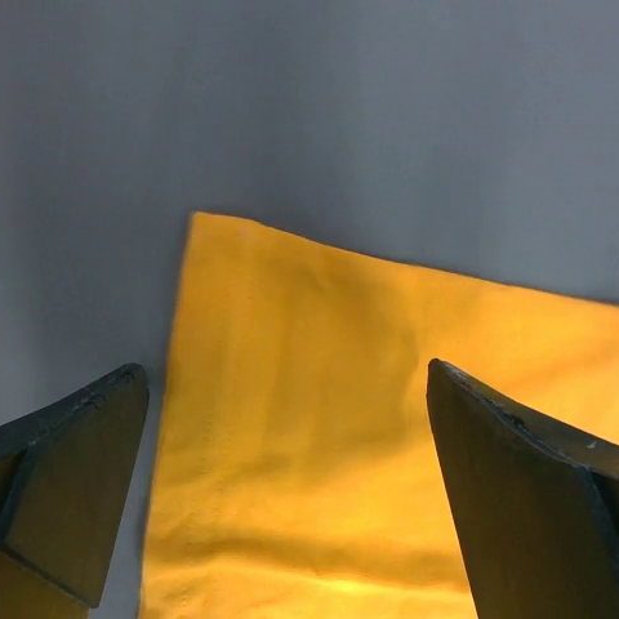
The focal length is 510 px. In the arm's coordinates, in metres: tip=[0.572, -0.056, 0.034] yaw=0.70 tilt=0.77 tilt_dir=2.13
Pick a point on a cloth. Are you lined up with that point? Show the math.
Cloth: pixel (298, 497)
Going straight down, the gripper lands at: (282, 371)
Offset right in the image: about 0.006 m
Offset up in the image: about -0.043 m
Image right, in the arm's axes = (cos(yaw), sin(yaw)) = (cos(0.70), sin(0.70)) = (0.765, 0.644)
Image up, in the arm's axes = (-sin(yaw), cos(yaw)) = (-0.644, 0.765)
Move = offset right * image right + offset up * image up = 0.006 * (0.765, 0.644) + (-0.043) * (-0.644, 0.765) = (0.032, -0.029) m
New position = tip + move = (0.572, -0.056) + (0.032, -0.029) = (0.604, -0.085) m
Length of the move = sqrt(0.032^2 + (-0.029)^2) = 0.043 m
Lined up (within 0.02 m)? 0.043 >= 0.02, so no
